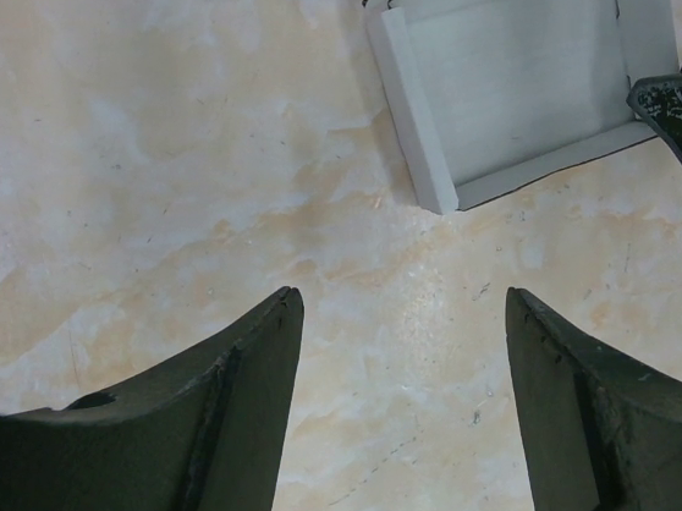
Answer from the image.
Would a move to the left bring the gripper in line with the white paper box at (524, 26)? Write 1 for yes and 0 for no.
0
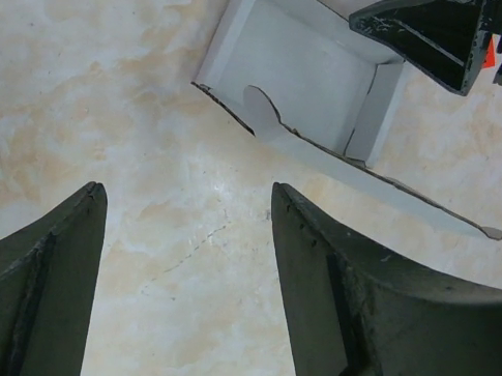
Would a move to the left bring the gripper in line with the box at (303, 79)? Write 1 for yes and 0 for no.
0
